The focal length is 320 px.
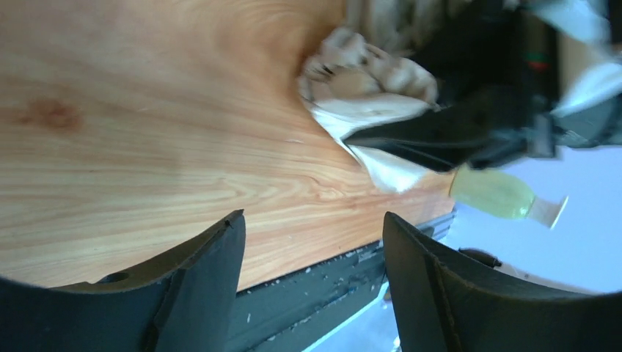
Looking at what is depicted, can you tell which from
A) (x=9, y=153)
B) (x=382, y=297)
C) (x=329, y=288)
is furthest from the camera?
(x=382, y=297)

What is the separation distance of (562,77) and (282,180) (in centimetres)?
16.4

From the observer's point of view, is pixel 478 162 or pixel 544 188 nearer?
pixel 478 162

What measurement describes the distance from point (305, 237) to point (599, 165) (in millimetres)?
699

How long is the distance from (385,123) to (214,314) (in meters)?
0.141

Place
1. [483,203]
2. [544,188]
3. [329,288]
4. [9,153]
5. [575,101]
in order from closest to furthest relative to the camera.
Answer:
1. [9,153]
2. [575,101]
3. [329,288]
4. [483,203]
5. [544,188]

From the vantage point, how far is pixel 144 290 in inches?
2.38

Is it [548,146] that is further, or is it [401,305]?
[548,146]

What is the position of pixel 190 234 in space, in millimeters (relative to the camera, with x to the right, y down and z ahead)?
(-72, 31, 179)

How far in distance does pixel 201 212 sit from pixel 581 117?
0.202 m

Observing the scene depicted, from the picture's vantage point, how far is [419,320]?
0.095m

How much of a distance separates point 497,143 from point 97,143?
171mm

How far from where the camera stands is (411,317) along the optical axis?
0.103 m

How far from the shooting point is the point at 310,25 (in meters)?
0.189

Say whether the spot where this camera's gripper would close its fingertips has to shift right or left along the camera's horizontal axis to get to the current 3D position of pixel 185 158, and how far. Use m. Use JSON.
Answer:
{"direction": "left", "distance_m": 0.065}

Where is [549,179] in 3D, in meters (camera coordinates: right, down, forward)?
(0.514, 0.001, 0.694)

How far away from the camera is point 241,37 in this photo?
0.157 meters

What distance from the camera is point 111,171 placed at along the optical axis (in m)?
0.134

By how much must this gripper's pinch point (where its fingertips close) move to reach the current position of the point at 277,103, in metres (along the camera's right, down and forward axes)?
(-0.022, -0.064, 0.043)

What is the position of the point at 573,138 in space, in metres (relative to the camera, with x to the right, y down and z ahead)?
(0.132, -0.021, 0.162)

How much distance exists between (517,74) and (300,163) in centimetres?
14.3

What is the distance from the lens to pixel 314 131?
231 mm

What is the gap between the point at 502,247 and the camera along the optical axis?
750mm

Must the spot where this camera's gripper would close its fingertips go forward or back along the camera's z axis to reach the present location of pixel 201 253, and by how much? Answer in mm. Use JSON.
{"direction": "back", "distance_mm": 58}

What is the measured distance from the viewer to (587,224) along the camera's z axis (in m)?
0.654

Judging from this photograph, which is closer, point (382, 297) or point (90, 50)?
point (90, 50)

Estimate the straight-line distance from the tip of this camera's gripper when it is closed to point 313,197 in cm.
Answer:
11.6
